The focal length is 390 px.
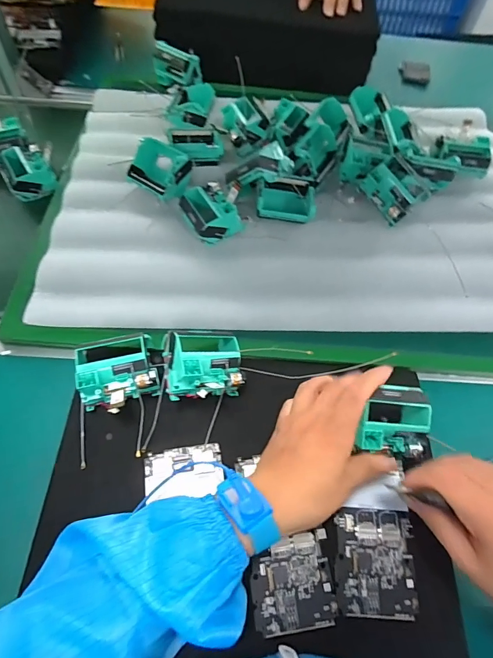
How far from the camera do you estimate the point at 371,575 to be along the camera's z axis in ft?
1.029

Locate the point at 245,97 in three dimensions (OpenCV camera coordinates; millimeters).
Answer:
(-1, -314, 527)

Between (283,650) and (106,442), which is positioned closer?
(283,650)

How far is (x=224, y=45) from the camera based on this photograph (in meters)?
0.645

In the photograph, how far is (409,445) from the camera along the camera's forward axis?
13.00 inches

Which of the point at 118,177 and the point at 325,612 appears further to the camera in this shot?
the point at 118,177

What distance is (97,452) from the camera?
0.348 m

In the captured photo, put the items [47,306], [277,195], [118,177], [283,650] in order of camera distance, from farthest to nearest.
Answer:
[118,177]
[277,195]
[47,306]
[283,650]

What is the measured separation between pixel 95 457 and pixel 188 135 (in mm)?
412

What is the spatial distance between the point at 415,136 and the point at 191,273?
0.392 m

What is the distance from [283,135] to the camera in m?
0.531

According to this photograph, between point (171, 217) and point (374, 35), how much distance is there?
444 mm

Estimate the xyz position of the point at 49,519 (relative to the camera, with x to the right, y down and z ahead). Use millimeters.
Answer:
(-162, 157, 320)

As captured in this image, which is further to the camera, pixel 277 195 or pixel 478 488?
pixel 277 195

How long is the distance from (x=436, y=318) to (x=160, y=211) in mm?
348

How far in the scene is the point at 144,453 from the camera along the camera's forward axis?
0.350 m

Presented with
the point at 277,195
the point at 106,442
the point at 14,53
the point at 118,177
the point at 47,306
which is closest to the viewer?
the point at 106,442

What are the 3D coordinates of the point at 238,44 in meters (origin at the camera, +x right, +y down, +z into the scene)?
(-0.013, -0.474, 0.647)

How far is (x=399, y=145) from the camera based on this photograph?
522 millimetres

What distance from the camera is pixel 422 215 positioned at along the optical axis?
498mm

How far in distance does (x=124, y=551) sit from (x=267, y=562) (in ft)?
0.426

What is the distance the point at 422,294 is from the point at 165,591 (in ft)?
1.267

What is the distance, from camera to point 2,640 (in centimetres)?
20.2
